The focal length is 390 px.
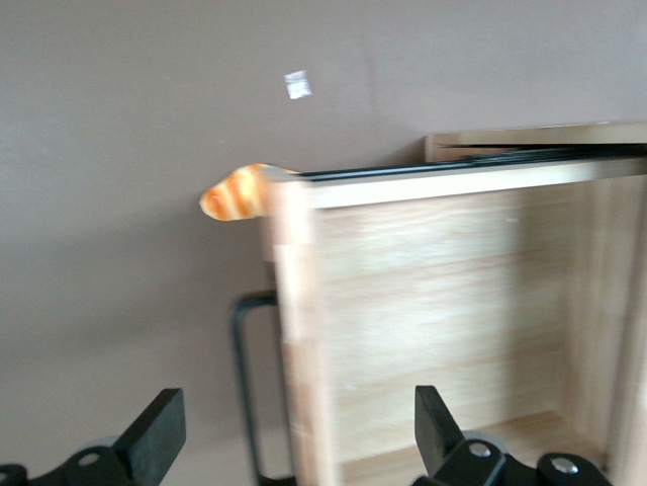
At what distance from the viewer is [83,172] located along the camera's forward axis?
0.46m

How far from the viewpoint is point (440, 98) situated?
0.54 metres

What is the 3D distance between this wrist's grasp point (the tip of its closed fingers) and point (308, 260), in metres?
0.07

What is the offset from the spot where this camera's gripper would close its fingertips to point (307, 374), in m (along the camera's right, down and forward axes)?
(0.001, 0.024, 0.076)

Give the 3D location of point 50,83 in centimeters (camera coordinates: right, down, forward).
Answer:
(-30.4, -18.2, 42.9)

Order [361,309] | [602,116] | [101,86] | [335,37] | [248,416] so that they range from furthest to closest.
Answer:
[602,116] → [335,37] → [101,86] → [361,309] → [248,416]

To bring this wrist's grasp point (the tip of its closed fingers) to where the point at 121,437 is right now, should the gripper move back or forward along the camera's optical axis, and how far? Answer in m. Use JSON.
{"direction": "back", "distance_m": 0.050}

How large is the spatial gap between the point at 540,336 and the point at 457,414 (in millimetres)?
117

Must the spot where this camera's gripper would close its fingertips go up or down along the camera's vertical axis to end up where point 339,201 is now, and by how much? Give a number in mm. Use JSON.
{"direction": "up", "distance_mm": 82}

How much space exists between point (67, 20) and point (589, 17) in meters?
0.68

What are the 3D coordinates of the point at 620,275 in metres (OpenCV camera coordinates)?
(0.231, 0.021, 0.307)

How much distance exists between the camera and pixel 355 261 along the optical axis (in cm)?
33.2

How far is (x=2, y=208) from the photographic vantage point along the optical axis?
0.45m

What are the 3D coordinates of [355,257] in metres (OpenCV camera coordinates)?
(0.024, 0.007, 0.331)

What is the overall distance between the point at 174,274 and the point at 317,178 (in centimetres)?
32.1

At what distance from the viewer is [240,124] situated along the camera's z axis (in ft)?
1.59

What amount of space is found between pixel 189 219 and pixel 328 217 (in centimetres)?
25.2

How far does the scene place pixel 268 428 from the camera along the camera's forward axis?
23.52 inches

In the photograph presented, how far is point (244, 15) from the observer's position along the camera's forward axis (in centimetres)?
45.7

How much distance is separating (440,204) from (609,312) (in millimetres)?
169

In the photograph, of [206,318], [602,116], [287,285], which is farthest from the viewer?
[602,116]

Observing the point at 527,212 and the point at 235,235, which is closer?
the point at 527,212

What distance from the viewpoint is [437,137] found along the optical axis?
0.52 meters

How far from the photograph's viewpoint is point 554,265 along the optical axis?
38.1cm

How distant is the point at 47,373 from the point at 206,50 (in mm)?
452

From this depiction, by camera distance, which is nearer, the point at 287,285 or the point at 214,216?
the point at 287,285
